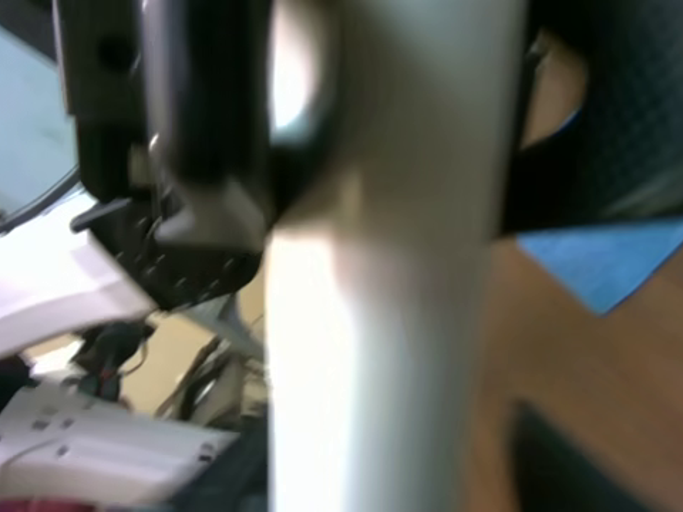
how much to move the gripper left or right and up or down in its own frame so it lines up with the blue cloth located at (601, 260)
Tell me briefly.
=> It's 201 mm to the right and 152 mm down.
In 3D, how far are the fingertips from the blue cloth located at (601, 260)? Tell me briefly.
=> Roughly 430 mm.
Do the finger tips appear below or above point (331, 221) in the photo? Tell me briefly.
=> In the photo, the finger tips are below point (331, 221).
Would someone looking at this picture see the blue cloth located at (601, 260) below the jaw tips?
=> No.
